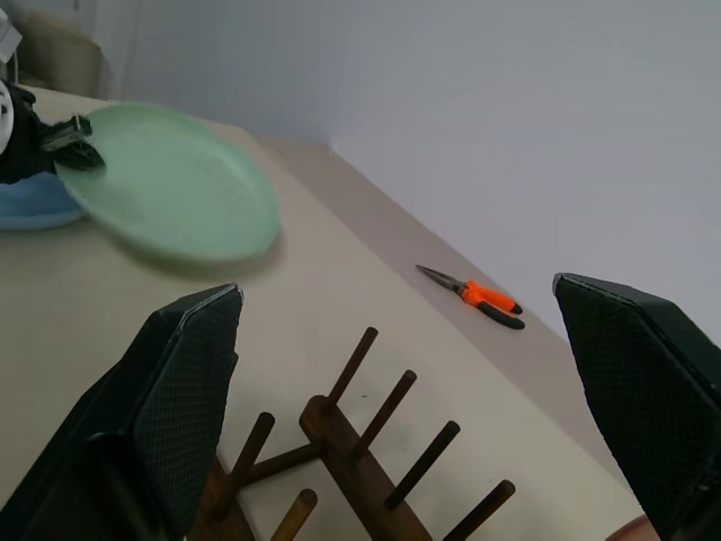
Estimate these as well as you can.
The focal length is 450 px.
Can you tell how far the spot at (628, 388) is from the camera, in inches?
Estimated at 2.9 inches.
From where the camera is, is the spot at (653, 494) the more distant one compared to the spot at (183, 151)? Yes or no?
No
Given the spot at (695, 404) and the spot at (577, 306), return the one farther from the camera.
The spot at (577, 306), it's more distant.
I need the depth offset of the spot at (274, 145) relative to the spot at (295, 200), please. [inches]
I'd say 6.4 inches.
